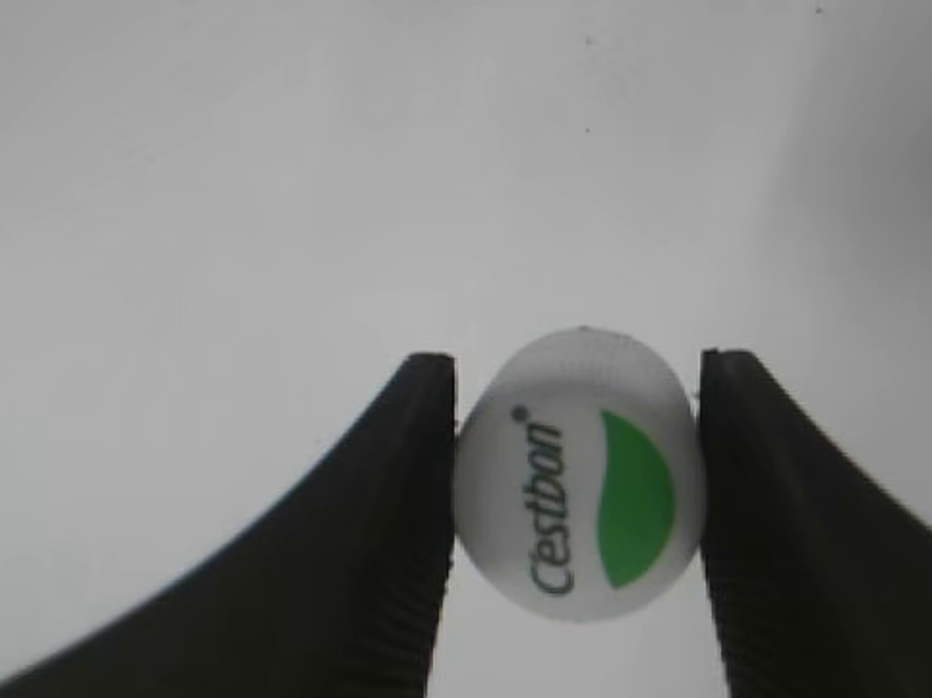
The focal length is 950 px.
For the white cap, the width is 0.028 m.
